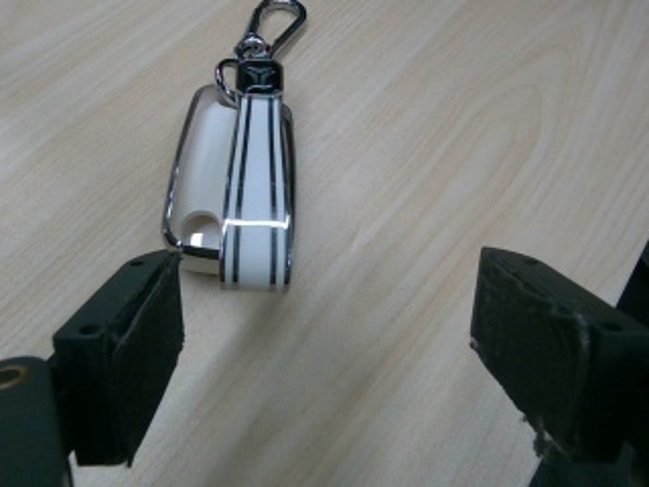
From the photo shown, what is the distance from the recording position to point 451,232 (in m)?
0.152

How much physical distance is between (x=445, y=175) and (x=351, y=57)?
0.065m

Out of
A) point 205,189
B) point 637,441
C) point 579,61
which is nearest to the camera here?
point 637,441

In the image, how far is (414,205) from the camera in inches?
6.10

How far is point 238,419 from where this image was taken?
0.119m

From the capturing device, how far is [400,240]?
0.148 meters

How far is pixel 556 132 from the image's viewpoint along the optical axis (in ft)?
0.583

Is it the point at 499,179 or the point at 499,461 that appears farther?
the point at 499,179

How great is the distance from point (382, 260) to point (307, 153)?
48mm

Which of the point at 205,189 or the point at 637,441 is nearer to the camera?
the point at 637,441

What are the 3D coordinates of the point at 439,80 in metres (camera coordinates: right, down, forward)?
(0.047, -0.067, 0.183)

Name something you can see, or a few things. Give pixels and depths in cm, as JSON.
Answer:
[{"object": "key fob", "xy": [240, 183], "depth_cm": 11.9}]

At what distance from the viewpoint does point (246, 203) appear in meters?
0.116

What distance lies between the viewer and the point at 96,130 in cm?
15.4

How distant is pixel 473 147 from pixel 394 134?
1.19 inches

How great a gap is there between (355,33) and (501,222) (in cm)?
10.2

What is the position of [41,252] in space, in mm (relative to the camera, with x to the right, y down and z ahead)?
(-90, 3, 133)

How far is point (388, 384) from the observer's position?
0.128m
